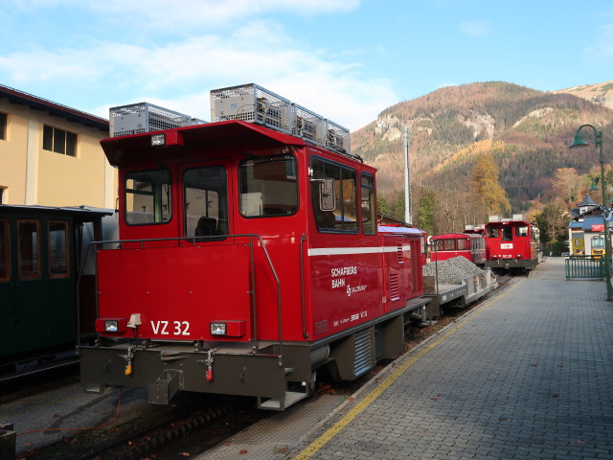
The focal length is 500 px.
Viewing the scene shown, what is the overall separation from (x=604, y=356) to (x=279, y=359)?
21.3 feet

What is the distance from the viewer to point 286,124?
5.76m

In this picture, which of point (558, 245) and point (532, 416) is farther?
point (558, 245)

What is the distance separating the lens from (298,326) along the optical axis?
206 inches

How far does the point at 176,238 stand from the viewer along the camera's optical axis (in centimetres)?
536

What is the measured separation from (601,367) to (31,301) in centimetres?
902

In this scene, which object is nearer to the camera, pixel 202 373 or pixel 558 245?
pixel 202 373

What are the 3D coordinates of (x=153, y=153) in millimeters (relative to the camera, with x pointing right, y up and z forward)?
(-1804, 899, 5918)

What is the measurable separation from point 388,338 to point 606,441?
3.61 meters

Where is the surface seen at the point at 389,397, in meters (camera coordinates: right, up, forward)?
(1.05, -2.11, 6.33)

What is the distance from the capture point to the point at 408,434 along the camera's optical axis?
5.09 meters

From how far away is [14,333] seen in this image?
7.78 metres

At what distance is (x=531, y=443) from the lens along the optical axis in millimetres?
4816

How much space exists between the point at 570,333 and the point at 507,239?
63.1ft

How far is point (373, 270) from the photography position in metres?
7.07

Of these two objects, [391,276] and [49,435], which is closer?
[49,435]

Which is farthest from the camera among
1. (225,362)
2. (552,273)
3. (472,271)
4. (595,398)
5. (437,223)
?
(437,223)

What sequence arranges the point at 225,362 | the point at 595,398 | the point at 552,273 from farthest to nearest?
the point at 552,273 → the point at 595,398 → the point at 225,362

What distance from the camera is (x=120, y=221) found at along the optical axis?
621cm

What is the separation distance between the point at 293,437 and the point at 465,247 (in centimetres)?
2230

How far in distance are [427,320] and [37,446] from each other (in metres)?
9.11

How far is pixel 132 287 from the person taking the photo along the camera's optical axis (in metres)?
5.48

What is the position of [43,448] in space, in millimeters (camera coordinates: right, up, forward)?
(-2748, -2288, 5238)
